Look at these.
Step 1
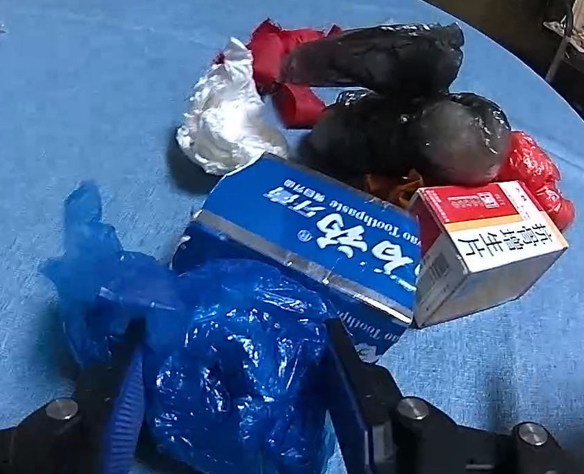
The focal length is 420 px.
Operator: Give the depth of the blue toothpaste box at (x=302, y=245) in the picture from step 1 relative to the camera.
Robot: 0.162 m.
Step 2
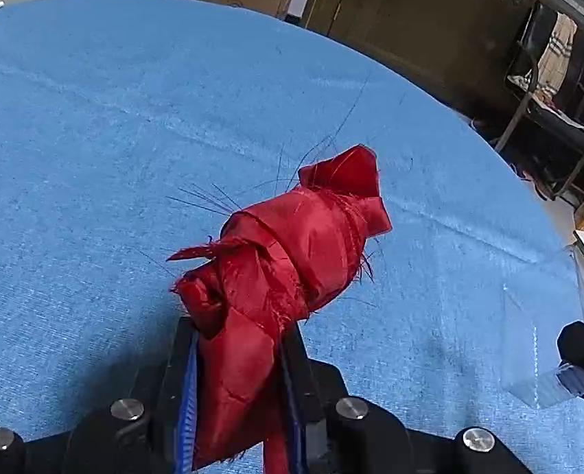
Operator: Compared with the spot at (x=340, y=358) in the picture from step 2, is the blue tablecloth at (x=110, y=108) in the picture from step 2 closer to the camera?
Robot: No.
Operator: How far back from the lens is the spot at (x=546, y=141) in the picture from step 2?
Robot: 2.521 m.
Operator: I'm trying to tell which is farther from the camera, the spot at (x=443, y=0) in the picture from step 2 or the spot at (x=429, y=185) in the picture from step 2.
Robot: The spot at (x=443, y=0) in the picture from step 2.
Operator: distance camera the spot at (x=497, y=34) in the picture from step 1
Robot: 2.306 m.
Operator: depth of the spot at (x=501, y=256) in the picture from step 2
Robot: 0.394 m.
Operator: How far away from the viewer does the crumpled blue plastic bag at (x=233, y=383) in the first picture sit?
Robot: 0.103 m.
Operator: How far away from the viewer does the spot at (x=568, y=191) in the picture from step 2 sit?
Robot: 2.434 m.
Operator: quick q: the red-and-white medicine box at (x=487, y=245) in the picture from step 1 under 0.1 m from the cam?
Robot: No.
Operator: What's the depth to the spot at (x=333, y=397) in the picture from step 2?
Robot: 0.088 m.
